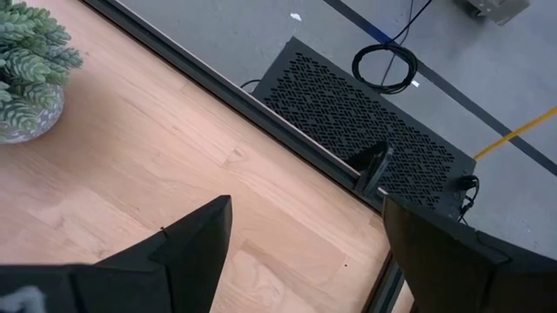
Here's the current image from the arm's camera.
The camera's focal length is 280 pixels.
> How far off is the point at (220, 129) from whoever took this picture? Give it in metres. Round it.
0.34
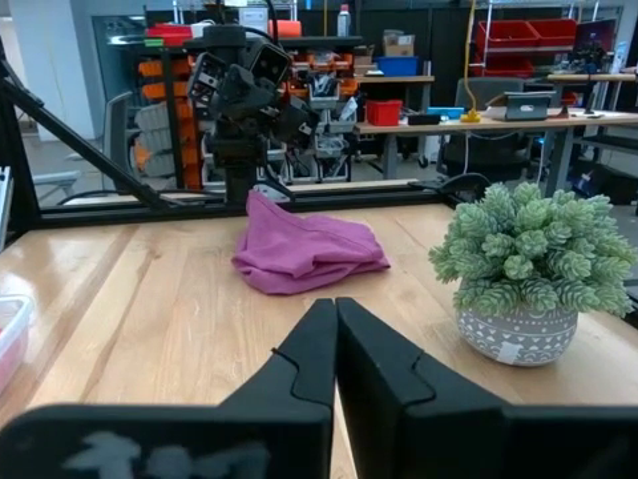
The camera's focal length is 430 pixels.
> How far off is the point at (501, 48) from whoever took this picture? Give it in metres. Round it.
3.93
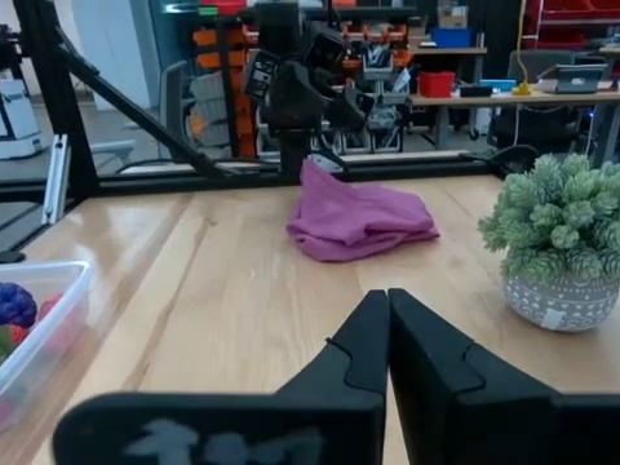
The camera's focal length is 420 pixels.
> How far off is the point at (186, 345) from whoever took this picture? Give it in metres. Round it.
0.38
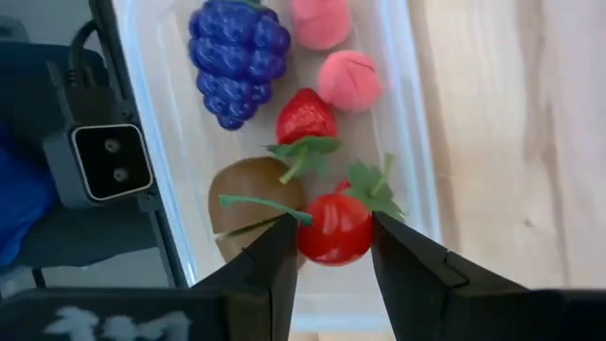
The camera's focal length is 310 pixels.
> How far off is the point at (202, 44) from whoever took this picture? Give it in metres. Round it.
0.13
